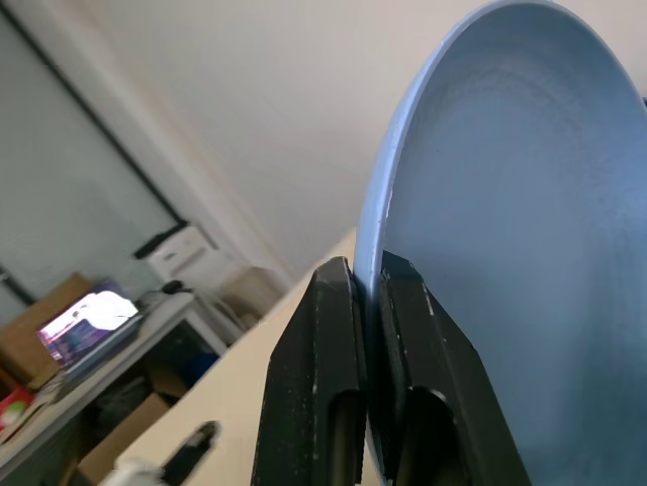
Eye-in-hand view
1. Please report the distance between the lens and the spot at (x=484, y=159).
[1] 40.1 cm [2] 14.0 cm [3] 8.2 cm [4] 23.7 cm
2
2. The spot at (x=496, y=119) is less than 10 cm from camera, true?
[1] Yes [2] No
2
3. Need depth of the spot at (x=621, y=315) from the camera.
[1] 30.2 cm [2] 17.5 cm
2
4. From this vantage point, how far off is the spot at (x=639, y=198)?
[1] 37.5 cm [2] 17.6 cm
2
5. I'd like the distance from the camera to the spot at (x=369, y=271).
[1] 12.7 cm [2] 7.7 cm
2
